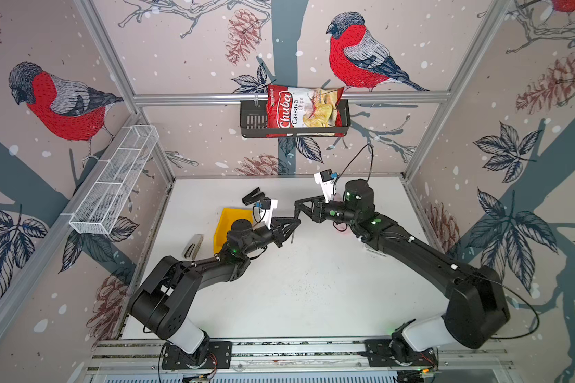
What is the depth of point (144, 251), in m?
1.033
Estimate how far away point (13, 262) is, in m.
0.541
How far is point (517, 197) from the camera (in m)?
0.700
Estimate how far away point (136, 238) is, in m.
0.999
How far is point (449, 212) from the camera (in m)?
0.985
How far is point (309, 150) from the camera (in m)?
1.179
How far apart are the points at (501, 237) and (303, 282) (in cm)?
62.8
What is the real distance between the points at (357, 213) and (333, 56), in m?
0.588
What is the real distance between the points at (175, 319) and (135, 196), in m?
0.698
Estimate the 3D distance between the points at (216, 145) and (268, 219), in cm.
57.4
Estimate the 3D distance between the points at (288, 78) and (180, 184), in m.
0.711
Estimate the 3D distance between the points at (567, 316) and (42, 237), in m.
1.265
